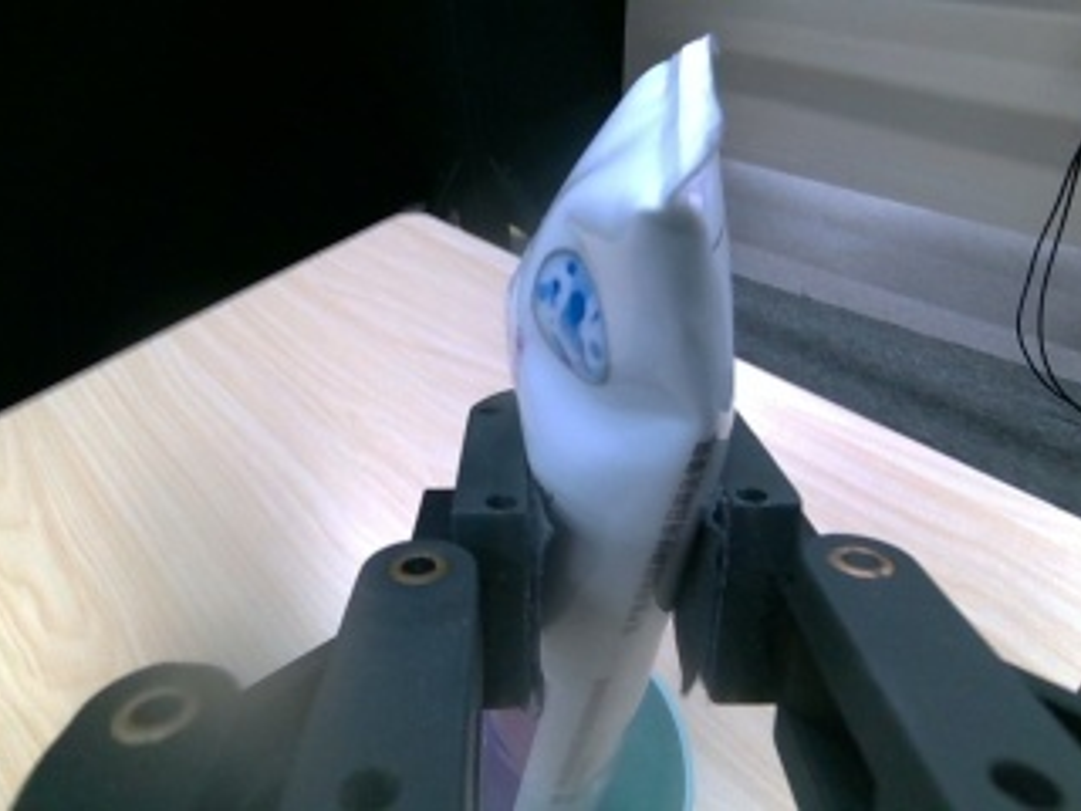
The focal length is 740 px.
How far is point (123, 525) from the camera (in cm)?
38.4
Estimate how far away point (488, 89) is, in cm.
126.2
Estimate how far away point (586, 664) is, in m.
0.091
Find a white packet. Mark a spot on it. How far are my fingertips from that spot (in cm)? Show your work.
Where the fingertips would meet: at (587, 447), depth ≈ 11.2 cm
White packet: at (623, 329), depth ≈ 7.1 cm
Forward = object depth - fingertip depth = 7.1 - 11.2 = -4.1 cm
Right of the fingertips ≈ 0.0 cm
Down from the fingertips ≈ -1.4 cm
Straight-line distance = sqrt(forward^2 + right^2 + down^2) = sqrt((-4.1)^2 + 0.0^2 + (-1.4)^2) = 4.3 cm
